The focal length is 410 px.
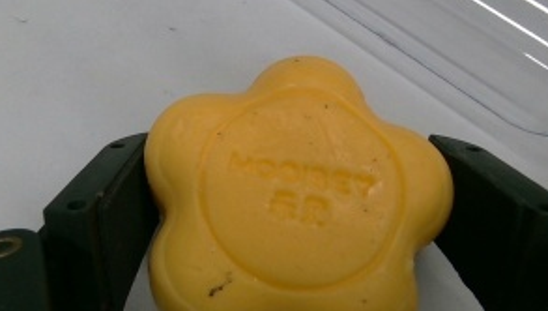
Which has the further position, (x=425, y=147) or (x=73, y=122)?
(x=73, y=122)

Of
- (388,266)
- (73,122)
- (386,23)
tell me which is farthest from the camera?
(386,23)

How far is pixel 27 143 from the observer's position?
0.107 metres

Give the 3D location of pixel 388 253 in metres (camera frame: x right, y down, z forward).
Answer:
(0.017, 0.015, 0.063)

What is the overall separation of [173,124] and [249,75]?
0.190 feet

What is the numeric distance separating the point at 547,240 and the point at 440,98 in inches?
2.69

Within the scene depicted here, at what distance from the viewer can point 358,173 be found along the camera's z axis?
0.216 ft

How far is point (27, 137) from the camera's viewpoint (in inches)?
4.25

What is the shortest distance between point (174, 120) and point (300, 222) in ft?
0.089

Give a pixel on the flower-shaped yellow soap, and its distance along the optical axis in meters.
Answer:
(298, 231), 0.063 meters

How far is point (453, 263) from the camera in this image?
0.085 m

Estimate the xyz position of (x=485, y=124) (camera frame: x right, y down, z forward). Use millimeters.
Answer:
(63, -9, 125)

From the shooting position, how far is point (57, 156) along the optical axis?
4.21 inches

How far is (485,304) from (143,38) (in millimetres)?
112

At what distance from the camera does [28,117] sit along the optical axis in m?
0.110

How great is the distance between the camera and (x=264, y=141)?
0.219ft

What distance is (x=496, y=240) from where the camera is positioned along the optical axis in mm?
73

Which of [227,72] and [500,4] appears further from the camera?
[500,4]
